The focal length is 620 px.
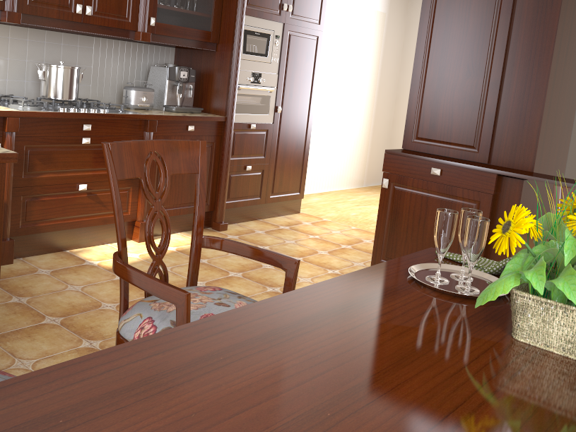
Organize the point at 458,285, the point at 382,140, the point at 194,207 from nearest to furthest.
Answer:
the point at 458,285
the point at 194,207
the point at 382,140

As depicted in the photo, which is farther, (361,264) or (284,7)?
(284,7)

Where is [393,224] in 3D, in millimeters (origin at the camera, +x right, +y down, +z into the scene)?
(575, 42, 3452)

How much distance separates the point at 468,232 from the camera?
123cm

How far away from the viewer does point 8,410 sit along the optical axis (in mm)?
672

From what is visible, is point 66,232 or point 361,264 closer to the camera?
point 66,232

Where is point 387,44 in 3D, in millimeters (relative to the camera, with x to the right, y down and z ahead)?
(1117, -1925, 6883)

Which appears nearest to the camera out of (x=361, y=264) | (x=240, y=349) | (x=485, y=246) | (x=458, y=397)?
(x=458, y=397)

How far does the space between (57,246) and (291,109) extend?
7.05 feet

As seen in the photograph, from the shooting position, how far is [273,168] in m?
4.89

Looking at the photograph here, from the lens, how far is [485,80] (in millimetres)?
3217

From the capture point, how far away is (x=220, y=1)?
4.20 metres

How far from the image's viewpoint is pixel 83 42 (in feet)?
13.1

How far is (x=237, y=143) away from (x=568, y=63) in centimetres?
224

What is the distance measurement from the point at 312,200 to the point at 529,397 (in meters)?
5.15

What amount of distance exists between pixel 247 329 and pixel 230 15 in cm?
361

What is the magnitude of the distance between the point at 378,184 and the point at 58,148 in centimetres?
464

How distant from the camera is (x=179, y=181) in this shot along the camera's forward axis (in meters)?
4.15

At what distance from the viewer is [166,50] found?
4517 mm

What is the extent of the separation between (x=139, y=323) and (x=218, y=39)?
322 cm

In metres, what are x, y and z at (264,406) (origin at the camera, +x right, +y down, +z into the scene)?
(-0.03, 0.22, 0.74)

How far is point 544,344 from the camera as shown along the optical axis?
39.9 inches

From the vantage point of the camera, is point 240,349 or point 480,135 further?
point 480,135
